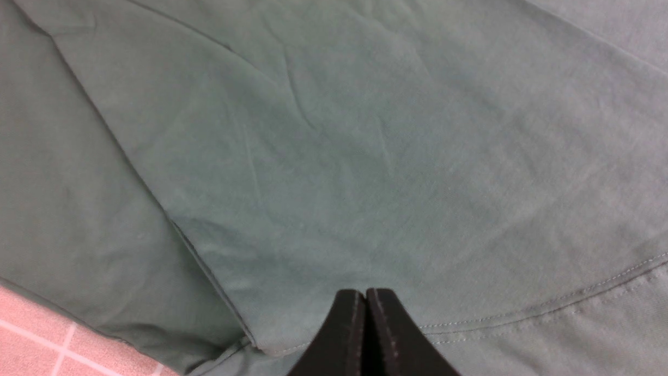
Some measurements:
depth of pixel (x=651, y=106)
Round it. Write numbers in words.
Twenty-two centimetres
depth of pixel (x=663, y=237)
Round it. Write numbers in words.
Twenty-one centimetres
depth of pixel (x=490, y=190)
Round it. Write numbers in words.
Twenty-two centimetres
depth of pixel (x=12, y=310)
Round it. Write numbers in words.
Twenty-five centimetres
